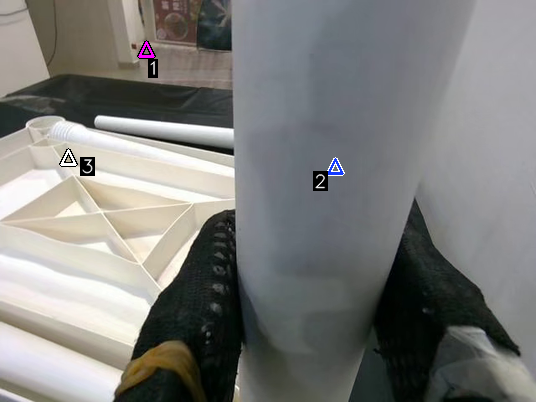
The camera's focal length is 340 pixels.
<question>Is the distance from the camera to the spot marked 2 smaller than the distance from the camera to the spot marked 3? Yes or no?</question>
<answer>yes</answer>
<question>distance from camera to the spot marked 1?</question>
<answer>1.149 meters</answer>
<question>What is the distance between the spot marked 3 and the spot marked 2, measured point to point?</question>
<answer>0.505 meters</answer>
